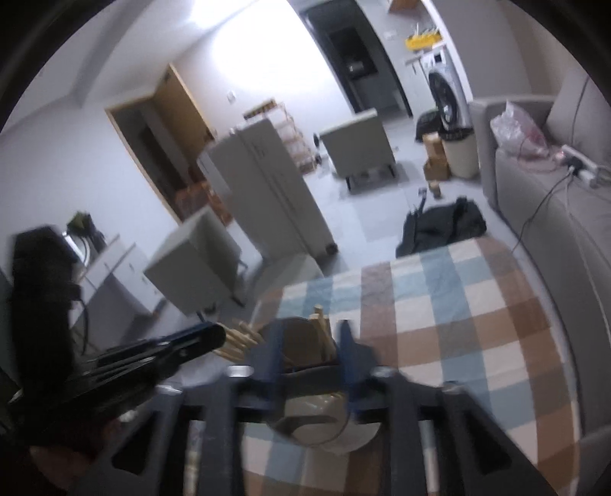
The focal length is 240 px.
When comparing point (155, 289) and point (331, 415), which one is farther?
point (155, 289)

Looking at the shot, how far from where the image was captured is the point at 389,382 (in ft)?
0.224

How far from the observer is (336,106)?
2.178 meters

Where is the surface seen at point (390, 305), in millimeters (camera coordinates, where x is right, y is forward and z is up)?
(139, 399, -72)

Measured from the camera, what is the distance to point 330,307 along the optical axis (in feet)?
1.512

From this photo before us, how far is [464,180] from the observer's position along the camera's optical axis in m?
1.133

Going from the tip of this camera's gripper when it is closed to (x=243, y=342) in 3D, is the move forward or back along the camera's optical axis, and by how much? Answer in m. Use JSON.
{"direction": "forward", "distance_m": 0.100}

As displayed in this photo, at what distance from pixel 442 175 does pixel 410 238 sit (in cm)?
68.6

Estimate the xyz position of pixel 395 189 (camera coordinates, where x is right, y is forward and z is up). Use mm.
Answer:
(540, 1407, 491)

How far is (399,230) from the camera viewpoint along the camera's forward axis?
1101mm

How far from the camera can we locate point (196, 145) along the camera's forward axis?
2.364 m

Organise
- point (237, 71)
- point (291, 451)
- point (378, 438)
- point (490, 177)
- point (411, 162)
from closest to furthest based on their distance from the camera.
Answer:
point (378, 438), point (291, 451), point (490, 177), point (411, 162), point (237, 71)

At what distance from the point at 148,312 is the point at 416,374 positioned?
1979 millimetres

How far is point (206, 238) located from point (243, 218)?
0.235m

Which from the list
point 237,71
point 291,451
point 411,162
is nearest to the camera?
point 291,451

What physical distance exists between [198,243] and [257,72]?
231.0cm

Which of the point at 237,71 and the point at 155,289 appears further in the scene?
the point at 237,71

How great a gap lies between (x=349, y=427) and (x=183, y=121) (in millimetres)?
3151

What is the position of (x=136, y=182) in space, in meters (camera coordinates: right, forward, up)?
(-1.883, 1.895, 0.891)

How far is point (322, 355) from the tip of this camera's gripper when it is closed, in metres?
0.102

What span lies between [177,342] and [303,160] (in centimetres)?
275.6

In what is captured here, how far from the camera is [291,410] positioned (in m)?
0.220

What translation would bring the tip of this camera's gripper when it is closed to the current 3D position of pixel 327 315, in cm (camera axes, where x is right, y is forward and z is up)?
(2.9, 32.1, -6.1)

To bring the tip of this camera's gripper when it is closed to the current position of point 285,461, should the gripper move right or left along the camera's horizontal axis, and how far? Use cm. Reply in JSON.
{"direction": "left", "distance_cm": 4.1}

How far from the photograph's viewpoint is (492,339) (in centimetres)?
25.7

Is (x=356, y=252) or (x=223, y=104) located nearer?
(x=356, y=252)

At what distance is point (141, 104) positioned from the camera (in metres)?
2.017
